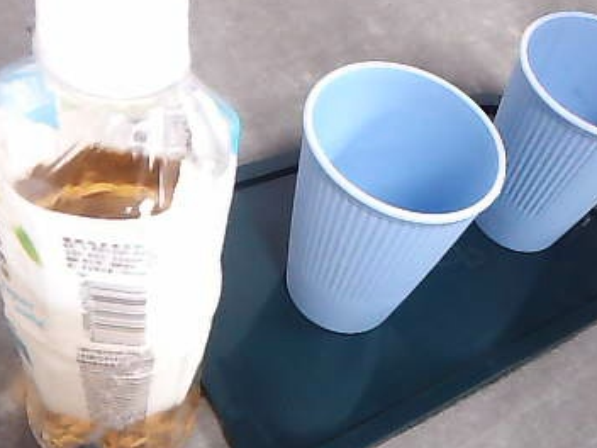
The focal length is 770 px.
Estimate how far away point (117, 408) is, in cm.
25.3
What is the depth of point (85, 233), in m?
0.179
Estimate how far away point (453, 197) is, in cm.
33.4
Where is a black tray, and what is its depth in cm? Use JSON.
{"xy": [302, 394], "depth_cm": 34.8}
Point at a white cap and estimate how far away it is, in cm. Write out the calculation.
Pixel: (111, 33)
Edges: (36, 19), (187, 19)
Apparent size = 187 − 36 = 151 px
Physical size ≈ 3.0 cm
Depth = focal length × physical size / apparent size = 770 × 3.0 / 151 = 15.3 cm
